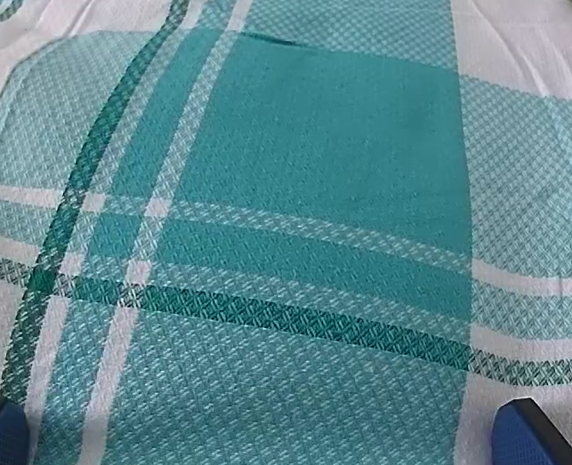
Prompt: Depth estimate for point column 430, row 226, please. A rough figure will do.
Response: Its depth is about 12 centimetres.

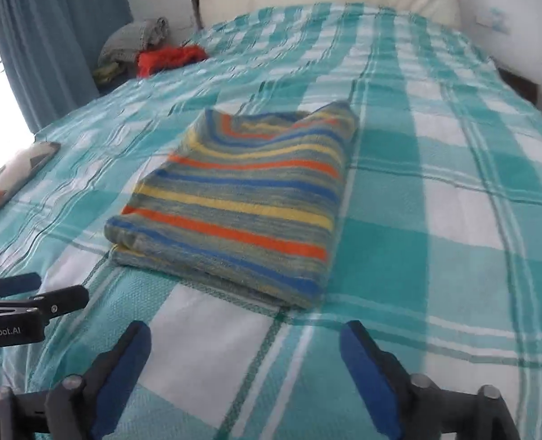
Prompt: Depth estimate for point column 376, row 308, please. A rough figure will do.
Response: Its depth is about 15 centimetres.

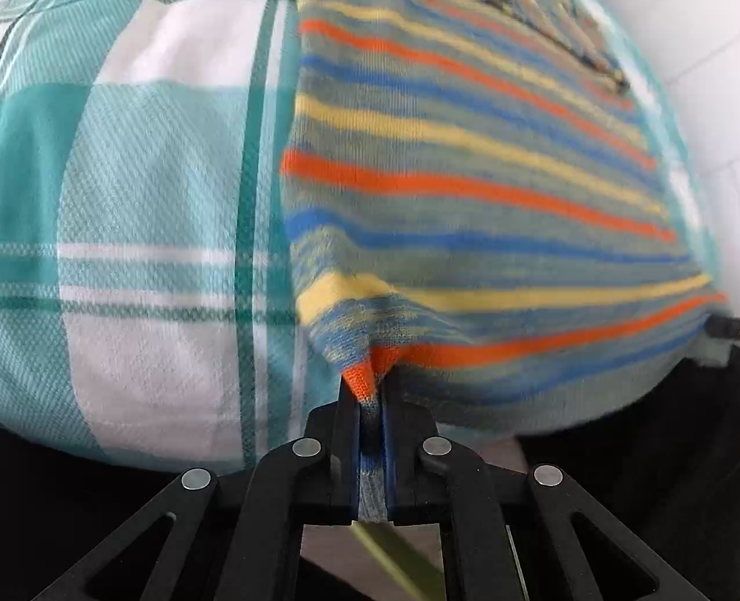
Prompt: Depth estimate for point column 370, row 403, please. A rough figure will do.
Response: Its depth is about 10 centimetres.

